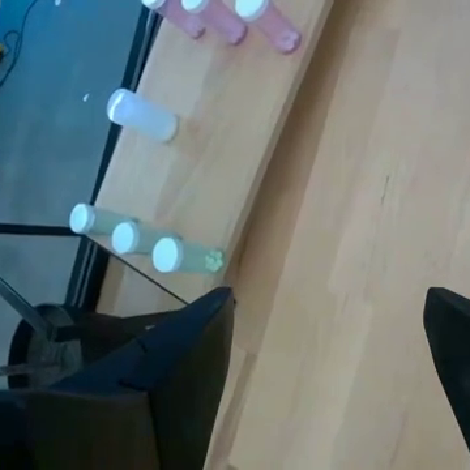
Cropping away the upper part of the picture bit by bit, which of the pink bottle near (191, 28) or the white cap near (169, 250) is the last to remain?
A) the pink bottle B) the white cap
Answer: B
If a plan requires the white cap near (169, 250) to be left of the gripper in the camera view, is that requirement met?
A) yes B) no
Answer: A
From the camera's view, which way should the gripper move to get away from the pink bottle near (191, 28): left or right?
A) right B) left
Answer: A
